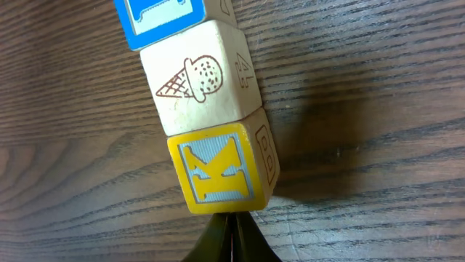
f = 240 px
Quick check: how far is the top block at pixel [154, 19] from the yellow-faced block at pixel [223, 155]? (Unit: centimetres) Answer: 4.8
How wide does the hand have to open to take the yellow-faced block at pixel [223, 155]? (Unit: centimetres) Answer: 3.9
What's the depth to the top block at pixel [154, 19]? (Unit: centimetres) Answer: 7.4
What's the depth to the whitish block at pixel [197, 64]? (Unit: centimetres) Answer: 7.3
